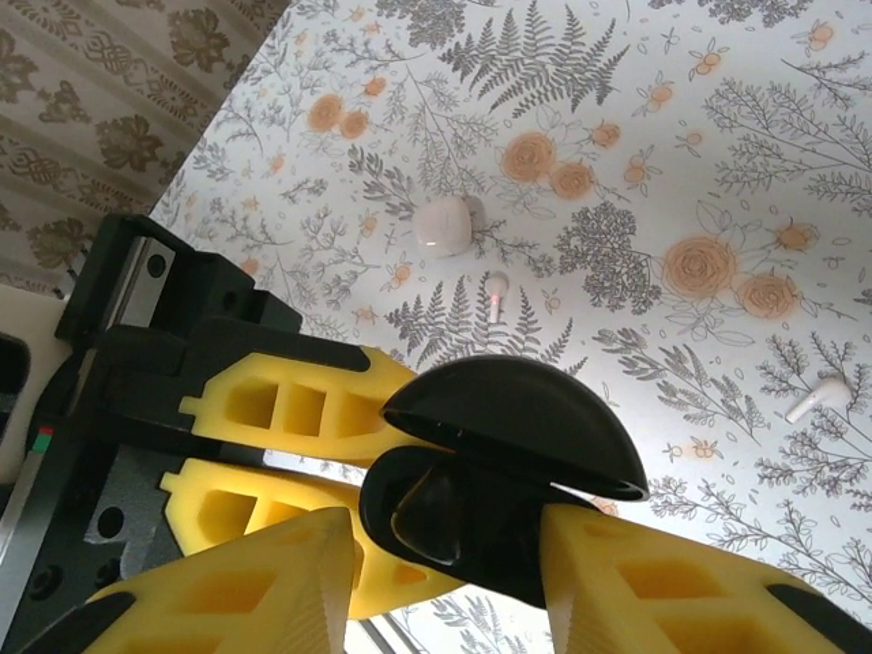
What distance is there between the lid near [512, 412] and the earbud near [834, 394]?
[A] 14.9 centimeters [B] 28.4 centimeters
B
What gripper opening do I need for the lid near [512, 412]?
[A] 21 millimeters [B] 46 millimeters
A
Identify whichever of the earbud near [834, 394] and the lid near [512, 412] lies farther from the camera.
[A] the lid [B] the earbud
B
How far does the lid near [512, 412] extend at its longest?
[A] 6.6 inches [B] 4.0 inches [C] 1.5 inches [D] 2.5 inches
C
